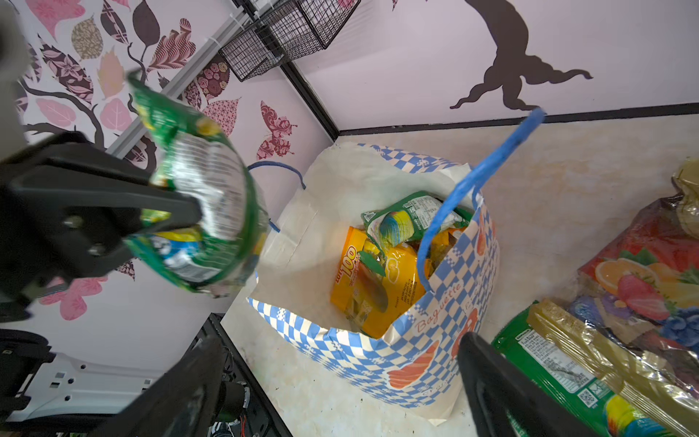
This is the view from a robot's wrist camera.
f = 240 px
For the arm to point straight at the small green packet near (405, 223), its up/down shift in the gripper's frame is 0.087 m down.
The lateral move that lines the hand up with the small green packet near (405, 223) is 0.091 m right.
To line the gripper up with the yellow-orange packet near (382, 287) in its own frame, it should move 0.063 m right and 0.187 m down.
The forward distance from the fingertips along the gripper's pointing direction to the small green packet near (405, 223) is 0.249 m.
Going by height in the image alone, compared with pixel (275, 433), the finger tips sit higher.
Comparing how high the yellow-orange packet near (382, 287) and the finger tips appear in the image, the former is higher.
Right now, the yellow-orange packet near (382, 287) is 0.305 m from the gripper tips.
